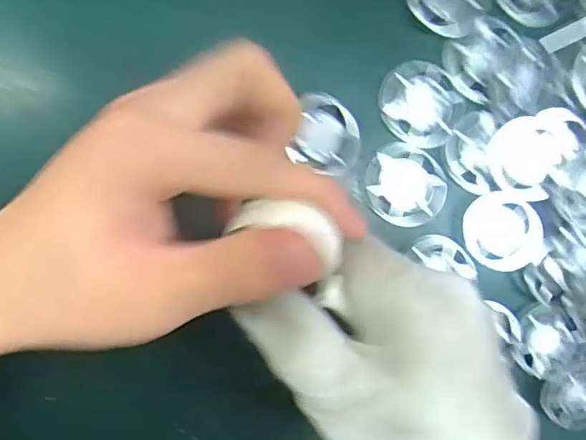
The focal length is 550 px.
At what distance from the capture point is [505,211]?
0.288m

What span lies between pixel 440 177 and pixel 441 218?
0.84 inches

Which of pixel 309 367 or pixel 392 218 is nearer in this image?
pixel 309 367

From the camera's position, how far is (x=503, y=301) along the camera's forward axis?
30.5 cm

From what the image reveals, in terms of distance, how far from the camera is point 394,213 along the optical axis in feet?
0.927

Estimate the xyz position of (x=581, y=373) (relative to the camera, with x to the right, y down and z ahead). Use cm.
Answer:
(15.9, 8.5, 30.4)

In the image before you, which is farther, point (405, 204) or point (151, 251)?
point (405, 204)

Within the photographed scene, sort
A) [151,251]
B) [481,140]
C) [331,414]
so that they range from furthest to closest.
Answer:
[481,140] > [331,414] > [151,251]

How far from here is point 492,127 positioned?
10.97 inches

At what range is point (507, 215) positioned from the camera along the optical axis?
0.288 m

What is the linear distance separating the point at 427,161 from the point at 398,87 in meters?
0.040

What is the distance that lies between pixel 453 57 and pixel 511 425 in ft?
0.575

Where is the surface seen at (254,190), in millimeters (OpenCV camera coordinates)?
(-13, -10, 182)

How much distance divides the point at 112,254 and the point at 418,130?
6.85 inches

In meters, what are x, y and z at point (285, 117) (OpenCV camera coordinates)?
(-0.003, -0.037, 0.198)

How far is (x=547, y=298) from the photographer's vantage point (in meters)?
0.300

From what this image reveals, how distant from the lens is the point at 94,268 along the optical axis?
0.167 meters

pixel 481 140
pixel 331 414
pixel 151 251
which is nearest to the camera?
pixel 151 251

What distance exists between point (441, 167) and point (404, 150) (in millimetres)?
21

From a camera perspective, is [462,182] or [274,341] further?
[462,182]

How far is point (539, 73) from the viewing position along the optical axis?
0.281 m

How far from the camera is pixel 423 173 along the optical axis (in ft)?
0.926

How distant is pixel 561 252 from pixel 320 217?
171 millimetres
